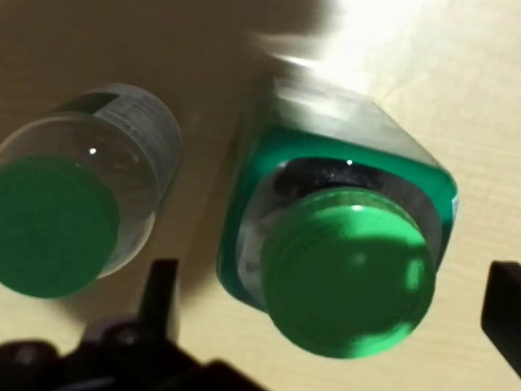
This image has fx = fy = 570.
- the green cap at (349, 272) physical width: 52 mm
- the green bottle depth (from camera): 171 mm
